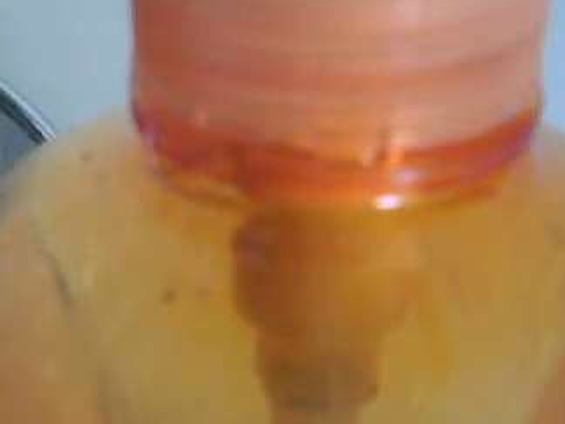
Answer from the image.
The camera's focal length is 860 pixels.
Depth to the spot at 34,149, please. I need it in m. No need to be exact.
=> 0.25 meters
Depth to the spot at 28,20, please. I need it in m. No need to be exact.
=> 0.38 meters
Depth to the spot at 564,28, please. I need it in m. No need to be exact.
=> 0.38 meters
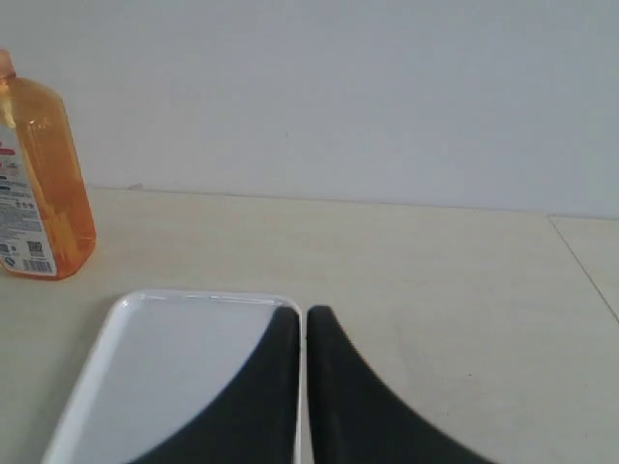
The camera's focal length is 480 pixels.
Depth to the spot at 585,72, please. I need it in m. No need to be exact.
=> 0.57 meters
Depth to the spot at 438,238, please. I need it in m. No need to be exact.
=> 0.63 meters
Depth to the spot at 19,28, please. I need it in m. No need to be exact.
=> 0.56 meters
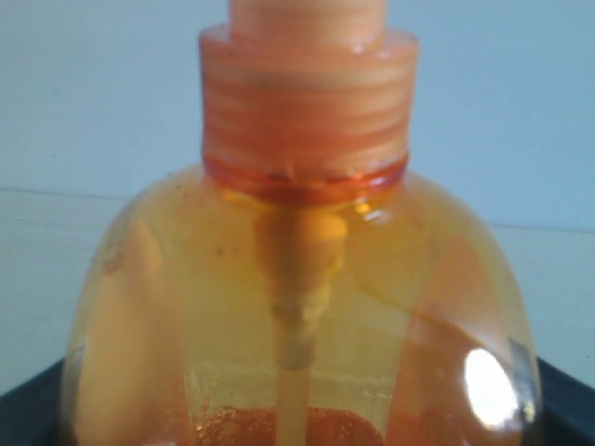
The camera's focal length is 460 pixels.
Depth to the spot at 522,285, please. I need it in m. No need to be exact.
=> 0.39 meters
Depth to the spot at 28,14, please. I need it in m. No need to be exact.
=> 0.40 meters
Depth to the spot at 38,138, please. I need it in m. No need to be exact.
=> 0.47 meters
